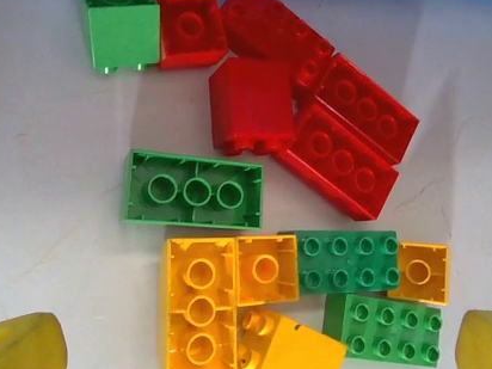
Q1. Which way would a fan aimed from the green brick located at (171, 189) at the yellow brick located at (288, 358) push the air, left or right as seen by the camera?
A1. Right.

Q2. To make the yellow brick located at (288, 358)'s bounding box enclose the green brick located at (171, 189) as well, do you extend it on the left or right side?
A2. Left.

